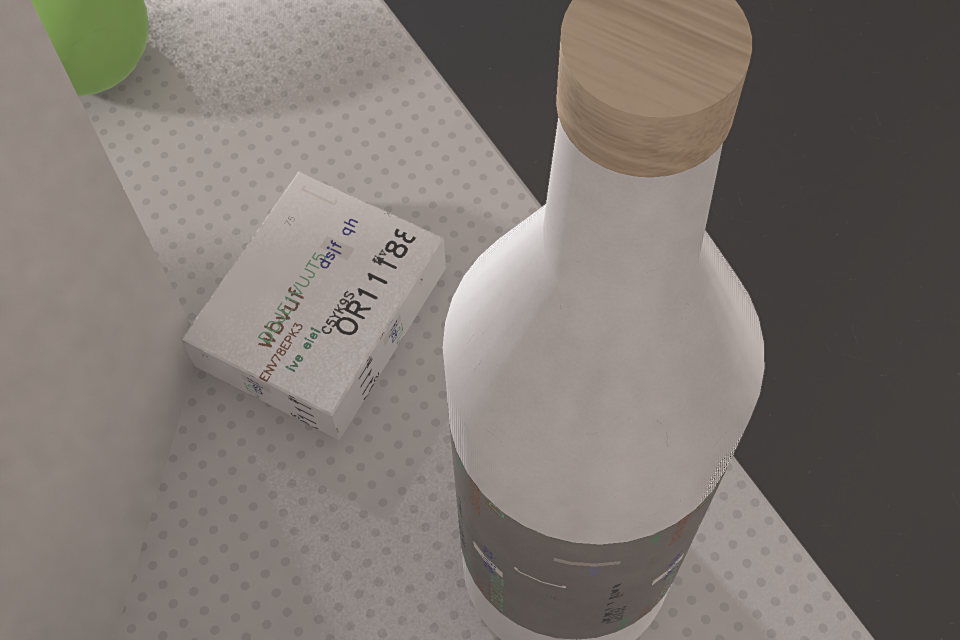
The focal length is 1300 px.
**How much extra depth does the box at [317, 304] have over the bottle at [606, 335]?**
I'd say 233 mm.

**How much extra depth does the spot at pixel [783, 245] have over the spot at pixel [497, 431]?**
I'd say 1089 mm.

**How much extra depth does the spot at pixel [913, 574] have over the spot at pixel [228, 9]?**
I'd say 636 mm.

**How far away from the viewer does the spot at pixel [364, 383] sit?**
492 mm, roughly.

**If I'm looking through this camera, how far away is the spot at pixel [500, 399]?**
285 mm.

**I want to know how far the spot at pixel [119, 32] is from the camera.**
About 532 mm from the camera.

